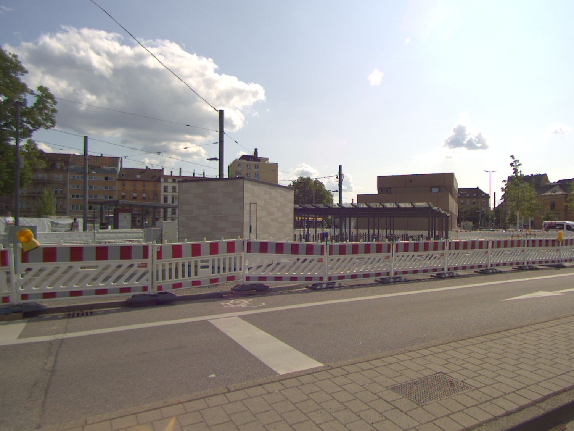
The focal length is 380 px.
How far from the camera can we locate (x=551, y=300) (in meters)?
7.04

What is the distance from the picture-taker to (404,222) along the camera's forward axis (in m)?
37.5

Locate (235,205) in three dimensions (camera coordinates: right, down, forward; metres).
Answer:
(-1.63, -0.32, 12.07)

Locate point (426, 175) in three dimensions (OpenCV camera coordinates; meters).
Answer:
(16.99, -4.66, 45.21)

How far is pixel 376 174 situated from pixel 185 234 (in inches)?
1513

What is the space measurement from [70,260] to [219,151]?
13306 mm

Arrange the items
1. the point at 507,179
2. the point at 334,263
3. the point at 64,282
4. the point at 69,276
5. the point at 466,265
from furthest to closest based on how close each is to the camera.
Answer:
the point at 507,179 → the point at 334,263 → the point at 466,265 → the point at 69,276 → the point at 64,282

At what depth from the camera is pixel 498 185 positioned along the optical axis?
24.8 meters

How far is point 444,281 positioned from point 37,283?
415 inches

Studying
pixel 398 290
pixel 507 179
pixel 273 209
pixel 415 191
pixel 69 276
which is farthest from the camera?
pixel 415 191

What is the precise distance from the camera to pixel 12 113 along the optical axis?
10.8 m

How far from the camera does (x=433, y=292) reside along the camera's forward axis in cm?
824

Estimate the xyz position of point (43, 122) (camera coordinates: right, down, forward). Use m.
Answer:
(-29.18, -10.68, 45.79)

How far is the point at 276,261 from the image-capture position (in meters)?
14.2

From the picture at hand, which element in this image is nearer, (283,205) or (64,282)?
(64,282)

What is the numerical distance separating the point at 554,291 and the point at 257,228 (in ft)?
27.7

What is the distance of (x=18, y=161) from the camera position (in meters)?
10.8

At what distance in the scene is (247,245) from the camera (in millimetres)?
8478

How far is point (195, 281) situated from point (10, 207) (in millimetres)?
6641

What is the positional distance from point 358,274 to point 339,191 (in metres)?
27.1

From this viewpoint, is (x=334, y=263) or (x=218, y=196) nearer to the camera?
(x=218, y=196)

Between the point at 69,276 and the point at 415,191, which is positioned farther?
the point at 415,191

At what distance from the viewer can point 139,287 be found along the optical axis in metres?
7.26
